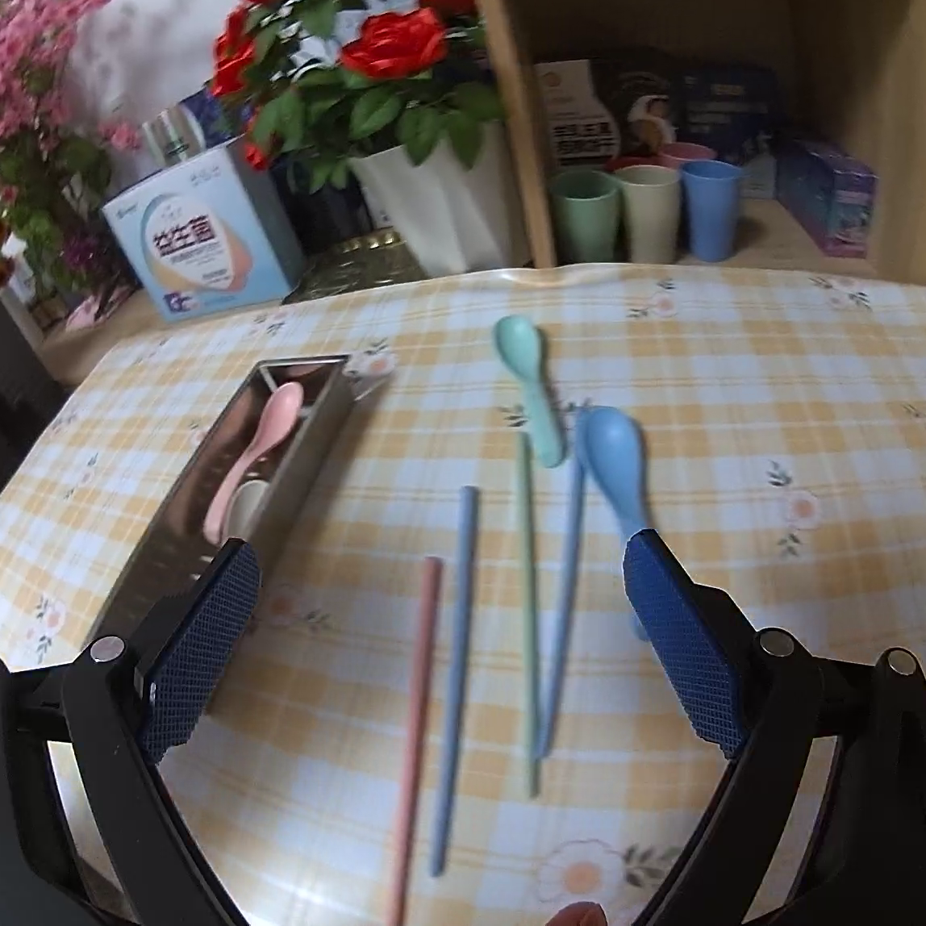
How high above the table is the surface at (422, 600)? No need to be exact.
Its height is 0.00 m.
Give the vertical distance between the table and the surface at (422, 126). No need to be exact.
Its height is 0.18 m.
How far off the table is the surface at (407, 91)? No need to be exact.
It's 0.21 m up.
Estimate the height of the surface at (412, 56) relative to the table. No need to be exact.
Its height is 0.24 m.
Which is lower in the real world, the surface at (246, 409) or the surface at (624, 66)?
The surface at (246, 409) is lower.
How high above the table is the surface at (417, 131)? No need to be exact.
Its height is 0.18 m.
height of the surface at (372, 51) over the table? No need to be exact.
Its height is 0.25 m.
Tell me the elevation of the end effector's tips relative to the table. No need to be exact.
I'd estimate 0.14 m.
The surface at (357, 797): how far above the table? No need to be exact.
Its height is 0.00 m.
